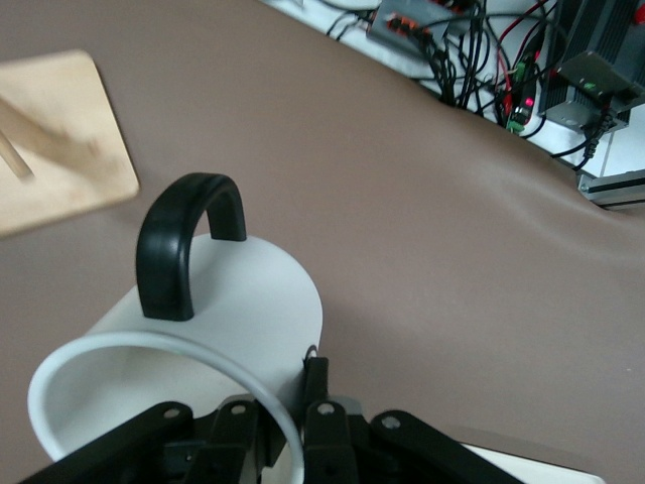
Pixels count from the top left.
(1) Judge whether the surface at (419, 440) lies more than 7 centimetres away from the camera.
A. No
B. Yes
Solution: B
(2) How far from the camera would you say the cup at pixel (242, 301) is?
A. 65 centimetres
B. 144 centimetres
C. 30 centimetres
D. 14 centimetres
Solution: D
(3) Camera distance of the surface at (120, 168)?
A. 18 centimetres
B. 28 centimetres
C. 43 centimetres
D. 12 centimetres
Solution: C
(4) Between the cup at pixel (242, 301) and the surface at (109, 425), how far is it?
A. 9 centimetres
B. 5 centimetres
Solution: A
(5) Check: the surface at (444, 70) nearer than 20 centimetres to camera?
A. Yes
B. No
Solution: B
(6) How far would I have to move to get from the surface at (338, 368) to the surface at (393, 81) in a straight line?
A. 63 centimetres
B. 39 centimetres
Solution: B
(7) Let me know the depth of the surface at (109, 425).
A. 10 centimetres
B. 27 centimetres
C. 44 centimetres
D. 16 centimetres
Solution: D
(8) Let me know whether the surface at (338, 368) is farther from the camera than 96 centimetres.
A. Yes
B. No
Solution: B
